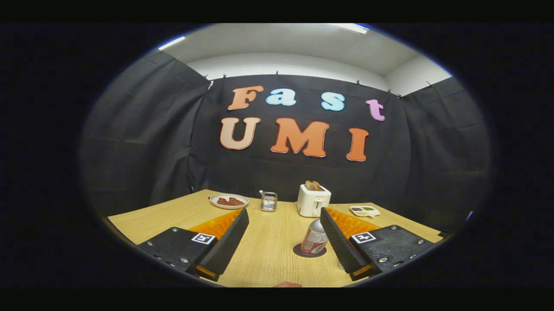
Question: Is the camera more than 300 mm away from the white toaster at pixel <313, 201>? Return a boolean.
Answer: true

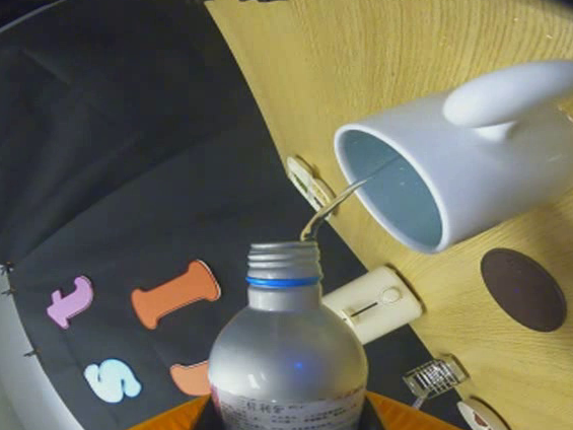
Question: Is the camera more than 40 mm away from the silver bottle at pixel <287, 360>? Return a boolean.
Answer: true

